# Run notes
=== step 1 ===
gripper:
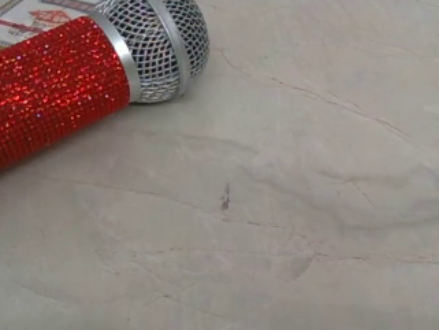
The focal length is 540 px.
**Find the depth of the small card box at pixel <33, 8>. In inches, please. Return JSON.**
{"answer_in": 11.0}

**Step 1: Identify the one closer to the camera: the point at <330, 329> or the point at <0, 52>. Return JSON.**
{"answer": "point at <330, 329>"}

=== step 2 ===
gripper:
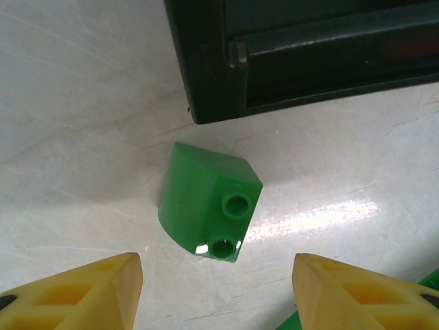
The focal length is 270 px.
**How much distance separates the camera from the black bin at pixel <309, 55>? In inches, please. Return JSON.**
{"answer_in": 2.5}

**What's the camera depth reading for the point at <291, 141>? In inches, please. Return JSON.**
{"answer_in": 4.5}

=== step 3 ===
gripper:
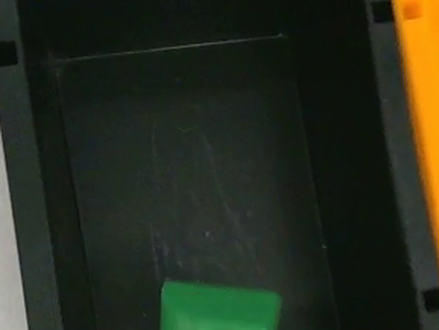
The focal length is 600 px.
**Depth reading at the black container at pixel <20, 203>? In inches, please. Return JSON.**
{"answer_in": 6.4}

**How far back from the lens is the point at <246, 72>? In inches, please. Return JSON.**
{"answer_in": 10.2}

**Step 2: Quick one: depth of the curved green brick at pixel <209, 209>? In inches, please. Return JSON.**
{"answer_in": 3.4}

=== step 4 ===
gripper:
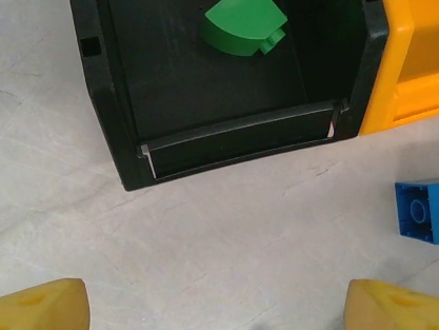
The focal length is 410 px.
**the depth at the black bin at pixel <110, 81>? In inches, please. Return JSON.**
{"answer_in": 5.8}

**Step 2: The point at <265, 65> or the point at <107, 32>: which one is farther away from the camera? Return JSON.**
{"answer": "point at <107, 32>"}

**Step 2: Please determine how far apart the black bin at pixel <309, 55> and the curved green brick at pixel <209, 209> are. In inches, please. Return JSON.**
{"answer_in": 2.0}

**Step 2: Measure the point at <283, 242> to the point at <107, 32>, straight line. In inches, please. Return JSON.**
{"answer_in": 4.6}

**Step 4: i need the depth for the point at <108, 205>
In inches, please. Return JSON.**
{"answer_in": 8.8}

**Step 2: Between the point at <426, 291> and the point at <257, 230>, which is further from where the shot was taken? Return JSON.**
{"answer": "point at <257, 230>"}

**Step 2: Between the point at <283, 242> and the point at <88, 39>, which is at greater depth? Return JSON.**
{"answer": "point at <283, 242>"}

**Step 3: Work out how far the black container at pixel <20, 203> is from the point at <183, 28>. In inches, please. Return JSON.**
{"answer_in": 4.3}

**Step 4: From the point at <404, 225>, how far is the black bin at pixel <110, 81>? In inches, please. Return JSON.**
{"answer_in": 7.5}

